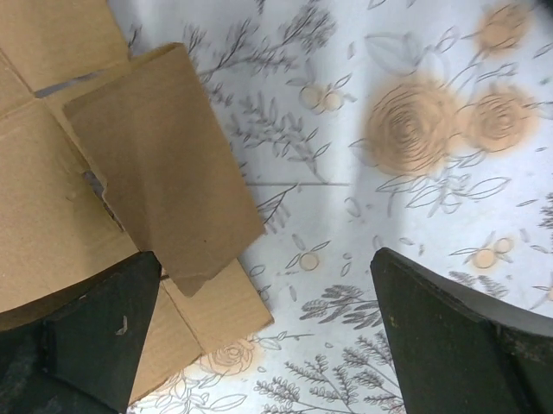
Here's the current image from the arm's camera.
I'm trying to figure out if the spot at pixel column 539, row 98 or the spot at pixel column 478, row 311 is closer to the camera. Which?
the spot at pixel column 478, row 311

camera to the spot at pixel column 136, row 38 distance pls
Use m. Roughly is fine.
0.15 m

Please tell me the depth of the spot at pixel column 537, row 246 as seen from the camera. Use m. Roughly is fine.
0.19 m

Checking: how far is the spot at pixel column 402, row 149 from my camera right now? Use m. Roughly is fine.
0.17 m

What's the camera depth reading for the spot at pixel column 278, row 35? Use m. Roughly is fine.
0.16 m

